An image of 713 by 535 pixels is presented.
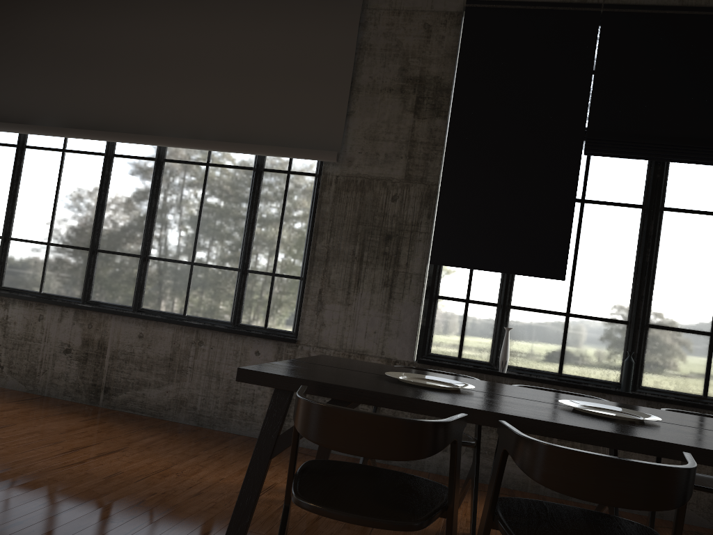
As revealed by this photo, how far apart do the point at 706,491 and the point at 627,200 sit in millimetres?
2685

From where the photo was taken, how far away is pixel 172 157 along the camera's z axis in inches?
255

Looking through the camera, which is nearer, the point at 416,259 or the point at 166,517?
the point at 166,517

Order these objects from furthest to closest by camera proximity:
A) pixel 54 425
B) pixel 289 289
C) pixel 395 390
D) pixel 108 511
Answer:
pixel 289 289 > pixel 54 425 > pixel 108 511 > pixel 395 390

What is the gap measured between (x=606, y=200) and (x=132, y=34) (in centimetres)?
506

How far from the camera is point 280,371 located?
3148 mm

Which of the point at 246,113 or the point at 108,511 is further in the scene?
the point at 246,113

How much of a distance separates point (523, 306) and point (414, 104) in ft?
7.06

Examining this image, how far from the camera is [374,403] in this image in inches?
114

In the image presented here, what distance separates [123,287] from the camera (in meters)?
6.49

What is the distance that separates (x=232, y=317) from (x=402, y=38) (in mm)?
3188

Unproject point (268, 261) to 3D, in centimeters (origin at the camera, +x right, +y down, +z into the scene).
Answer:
(-88, -26, 617)

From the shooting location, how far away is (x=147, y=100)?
643 cm

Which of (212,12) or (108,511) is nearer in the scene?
(108,511)

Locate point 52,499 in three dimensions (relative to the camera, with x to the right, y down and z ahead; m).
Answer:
(-1.80, 1.25, 3.65)

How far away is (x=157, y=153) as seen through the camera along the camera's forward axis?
6.50 meters

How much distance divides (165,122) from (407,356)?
3437 mm

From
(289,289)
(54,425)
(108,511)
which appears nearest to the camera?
(108,511)

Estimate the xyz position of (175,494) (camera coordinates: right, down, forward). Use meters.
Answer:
(-1.19, 1.36, 4.05)

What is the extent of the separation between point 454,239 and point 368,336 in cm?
120

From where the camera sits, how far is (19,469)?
410cm

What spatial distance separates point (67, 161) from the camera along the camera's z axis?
22.1ft

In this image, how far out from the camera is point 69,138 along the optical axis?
6757mm
